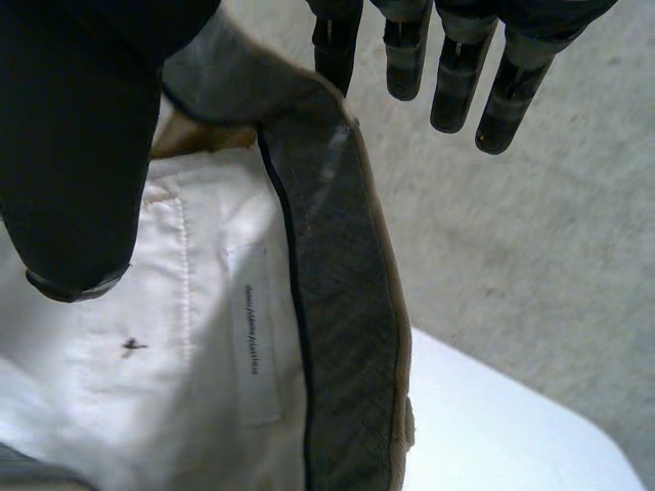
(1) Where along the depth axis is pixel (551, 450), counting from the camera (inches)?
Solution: Approx. 18.3 inches
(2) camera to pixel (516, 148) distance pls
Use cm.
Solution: Approx. 55.3 centimetres
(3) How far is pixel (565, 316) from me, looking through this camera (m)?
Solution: Approx. 0.572 metres
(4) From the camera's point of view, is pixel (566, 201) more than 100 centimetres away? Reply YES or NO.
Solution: NO
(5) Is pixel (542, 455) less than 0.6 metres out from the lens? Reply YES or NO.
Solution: YES
